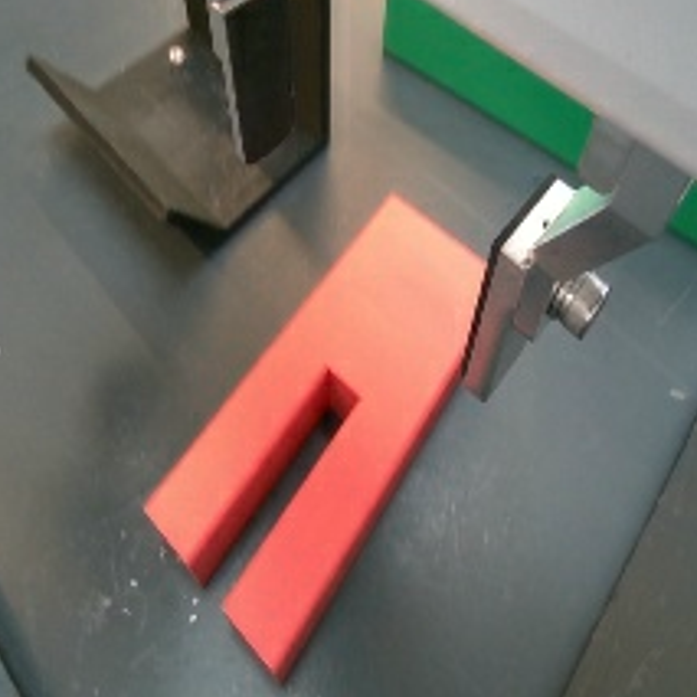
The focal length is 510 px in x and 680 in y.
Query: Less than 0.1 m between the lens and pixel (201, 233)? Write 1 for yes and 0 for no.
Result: 0
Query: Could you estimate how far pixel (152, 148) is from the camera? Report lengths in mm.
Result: About 274 mm
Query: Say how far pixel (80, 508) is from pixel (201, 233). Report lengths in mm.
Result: About 114 mm
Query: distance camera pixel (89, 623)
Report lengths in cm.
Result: About 18 cm
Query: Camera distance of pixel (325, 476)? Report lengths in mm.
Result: About 185 mm
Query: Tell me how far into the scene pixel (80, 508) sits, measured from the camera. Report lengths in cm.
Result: About 20 cm
